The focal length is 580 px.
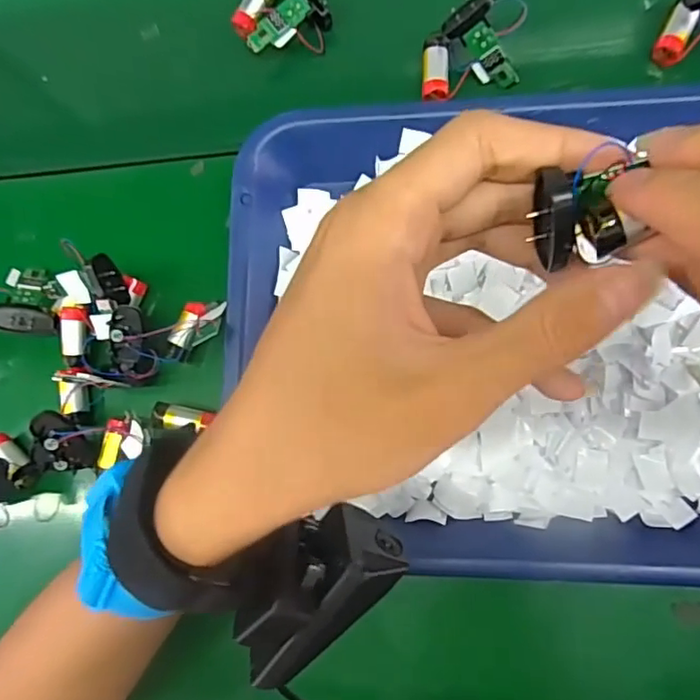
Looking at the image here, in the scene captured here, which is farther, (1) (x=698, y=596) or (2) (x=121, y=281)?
(2) (x=121, y=281)

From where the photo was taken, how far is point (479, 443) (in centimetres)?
30.7

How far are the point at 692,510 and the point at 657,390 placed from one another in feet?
0.21

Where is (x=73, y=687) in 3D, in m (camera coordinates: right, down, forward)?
(-0.112, 0.138, 0.239)

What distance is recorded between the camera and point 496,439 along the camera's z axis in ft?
1.01

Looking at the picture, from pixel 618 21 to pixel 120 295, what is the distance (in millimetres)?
340

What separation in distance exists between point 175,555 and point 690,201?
16.5cm

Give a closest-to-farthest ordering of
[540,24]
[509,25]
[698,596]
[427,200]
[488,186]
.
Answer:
[427,200], [488,186], [698,596], [509,25], [540,24]

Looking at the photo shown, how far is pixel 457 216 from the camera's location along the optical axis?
0.562 ft

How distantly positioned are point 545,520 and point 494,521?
26 mm

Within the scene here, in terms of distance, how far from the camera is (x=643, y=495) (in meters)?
0.29

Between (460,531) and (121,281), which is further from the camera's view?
(121,281)

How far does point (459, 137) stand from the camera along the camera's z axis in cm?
15.5

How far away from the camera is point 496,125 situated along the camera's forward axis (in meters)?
0.16

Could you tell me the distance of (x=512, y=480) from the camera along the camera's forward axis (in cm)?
30.5

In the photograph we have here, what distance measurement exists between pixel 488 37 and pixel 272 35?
13.2 cm

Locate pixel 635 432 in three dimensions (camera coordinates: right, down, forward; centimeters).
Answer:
(15.0, 4.3, 29.5)

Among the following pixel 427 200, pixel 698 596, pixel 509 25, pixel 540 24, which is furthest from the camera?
pixel 540 24

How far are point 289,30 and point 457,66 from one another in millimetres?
106

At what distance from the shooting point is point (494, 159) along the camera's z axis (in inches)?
6.26

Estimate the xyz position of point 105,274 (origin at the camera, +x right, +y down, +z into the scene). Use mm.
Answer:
(-137, -42, 340)

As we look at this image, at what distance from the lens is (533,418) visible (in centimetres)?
30.3

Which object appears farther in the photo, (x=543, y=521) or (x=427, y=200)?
(x=543, y=521)
